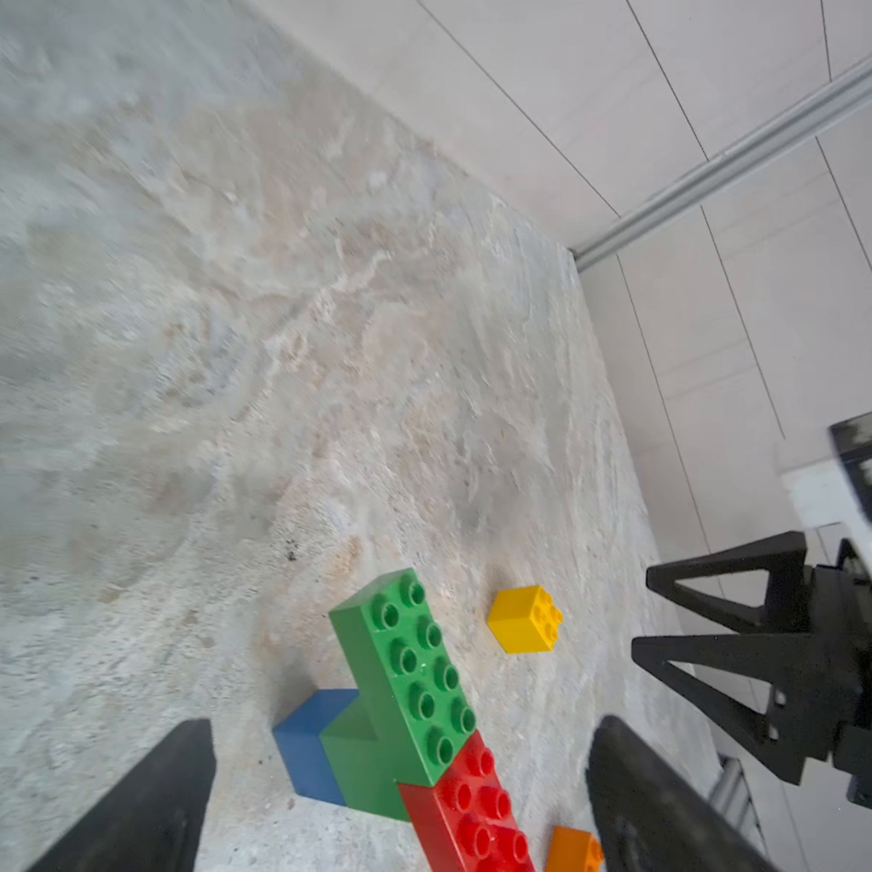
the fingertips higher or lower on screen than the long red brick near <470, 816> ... higher
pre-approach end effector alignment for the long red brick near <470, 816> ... 2 cm to the right / 9 cm down
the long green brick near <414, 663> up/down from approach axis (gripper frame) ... 5 cm down
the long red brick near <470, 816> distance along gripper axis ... 4 cm
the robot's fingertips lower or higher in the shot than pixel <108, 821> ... higher
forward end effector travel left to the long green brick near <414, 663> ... 6 cm
